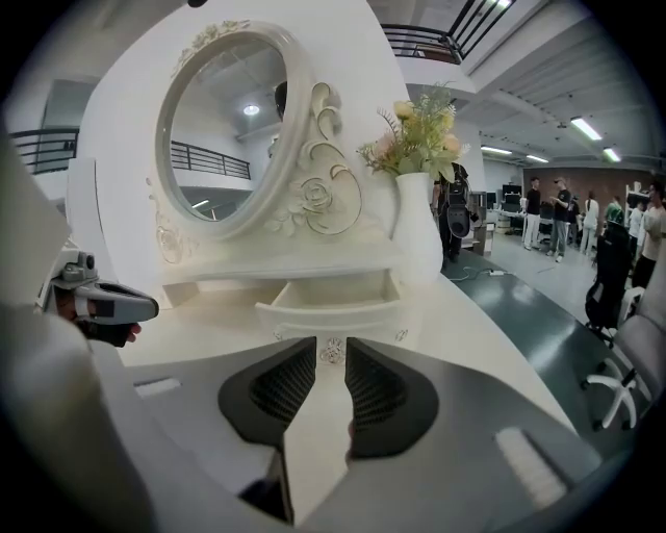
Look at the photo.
Q1. I need to know: is the small cream-white wooden drawer at x=333, y=296 over 20 centimetres from the camera? Reply YES or NO.
A1. YES

Q2. How far is pixel x=333, y=306 from where the picture was taken?
A2. about 24.8 centimetres

Q3. Determine the distance from the small cream-white wooden drawer at x=333, y=296 to pixel x=363, y=281.
A3. about 5.4 centimetres

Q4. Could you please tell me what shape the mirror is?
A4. Oval, with an ornate frame

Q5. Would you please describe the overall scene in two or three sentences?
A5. A gripper with two dark, ridged fingers points towards a white dressing table with a mirror, carved floral decoration, an open drawer and a vase of flowers. Another gripper-like device is visible on the left. Behind, on the right, several people stand in a large indoor space with office chairs and ceiling lights.

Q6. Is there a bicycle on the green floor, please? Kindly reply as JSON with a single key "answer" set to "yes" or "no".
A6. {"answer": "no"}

